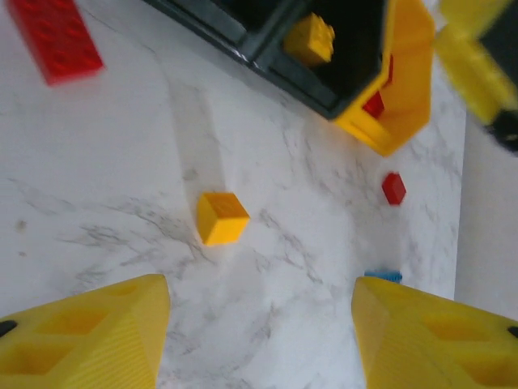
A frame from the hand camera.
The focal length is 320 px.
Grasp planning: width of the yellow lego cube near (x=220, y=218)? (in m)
0.042 m
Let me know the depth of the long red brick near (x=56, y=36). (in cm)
17.9 cm
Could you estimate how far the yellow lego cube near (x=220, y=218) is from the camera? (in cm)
23.9 cm
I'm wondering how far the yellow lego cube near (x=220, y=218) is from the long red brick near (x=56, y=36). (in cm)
15.1 cm
